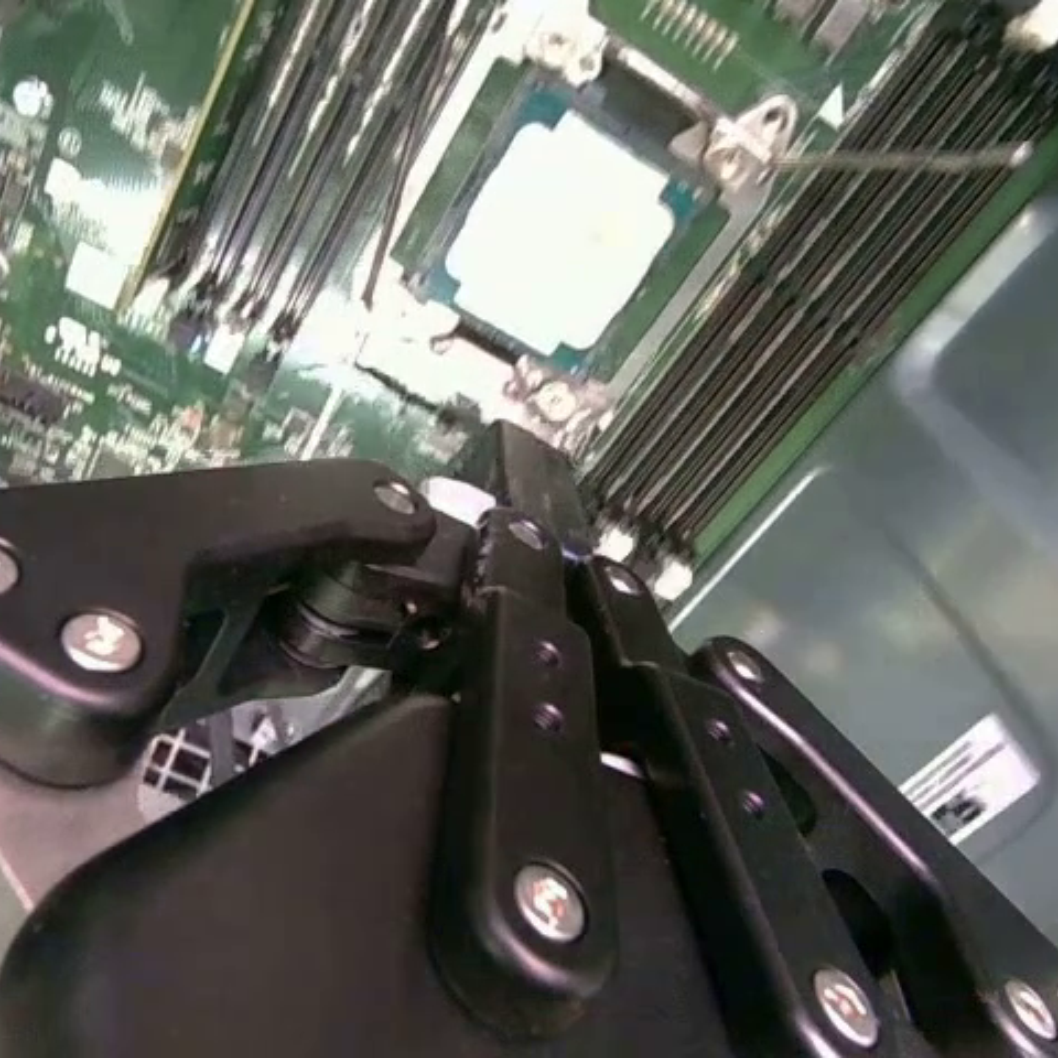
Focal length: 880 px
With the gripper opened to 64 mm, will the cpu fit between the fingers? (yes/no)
Yes
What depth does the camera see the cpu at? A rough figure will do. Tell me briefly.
Approximately 204 mm.
